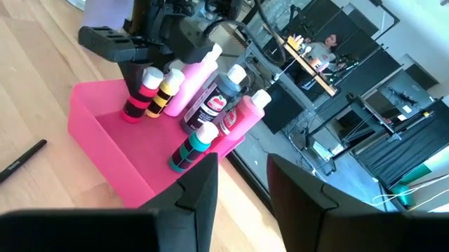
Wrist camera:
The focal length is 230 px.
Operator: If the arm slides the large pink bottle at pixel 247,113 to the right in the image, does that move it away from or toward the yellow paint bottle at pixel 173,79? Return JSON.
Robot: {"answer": "away from"}
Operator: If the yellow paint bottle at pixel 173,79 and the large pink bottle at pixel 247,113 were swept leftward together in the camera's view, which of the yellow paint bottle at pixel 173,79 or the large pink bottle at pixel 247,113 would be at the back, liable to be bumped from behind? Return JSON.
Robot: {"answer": "the large pink bottle"}
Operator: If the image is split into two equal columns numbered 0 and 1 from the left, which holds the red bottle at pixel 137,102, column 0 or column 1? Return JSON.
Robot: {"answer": "column 0"}
